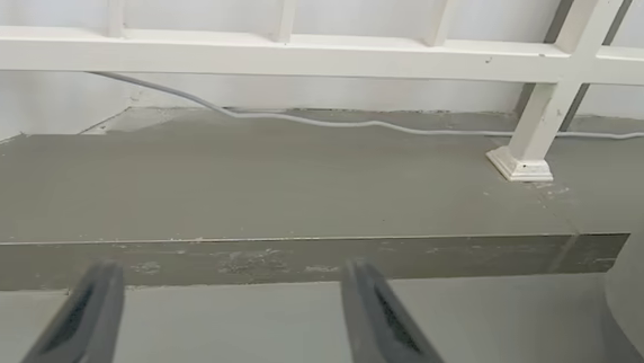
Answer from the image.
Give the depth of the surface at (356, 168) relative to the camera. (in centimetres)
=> 83.8 cm.
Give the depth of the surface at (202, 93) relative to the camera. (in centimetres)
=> 91.4 cm.
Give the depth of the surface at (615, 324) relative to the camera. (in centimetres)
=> 61.8 cm.
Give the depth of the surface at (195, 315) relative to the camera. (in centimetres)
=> 63.7 cm.
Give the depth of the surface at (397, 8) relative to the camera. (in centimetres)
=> 97.9 cm.
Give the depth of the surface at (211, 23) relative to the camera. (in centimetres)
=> 89.4 cm.
